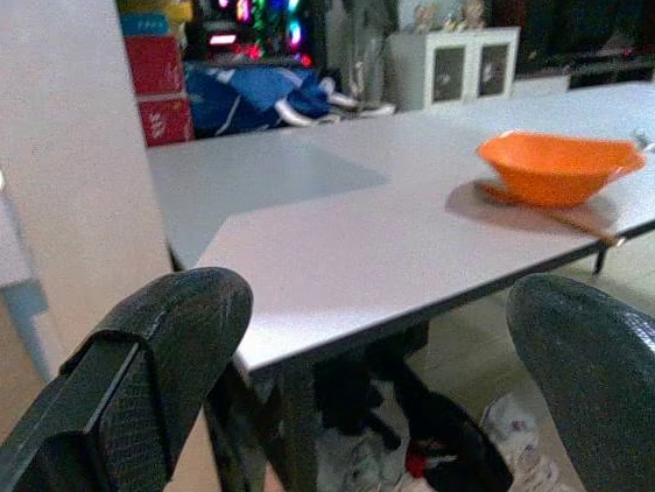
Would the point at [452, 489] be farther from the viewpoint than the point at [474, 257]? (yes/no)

Yes

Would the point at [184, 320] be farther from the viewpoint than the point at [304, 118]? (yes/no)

No

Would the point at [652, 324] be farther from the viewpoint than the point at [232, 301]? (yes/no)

No

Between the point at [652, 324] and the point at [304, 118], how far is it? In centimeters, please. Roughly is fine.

107 cm

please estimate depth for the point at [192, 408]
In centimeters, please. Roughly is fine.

8 cm

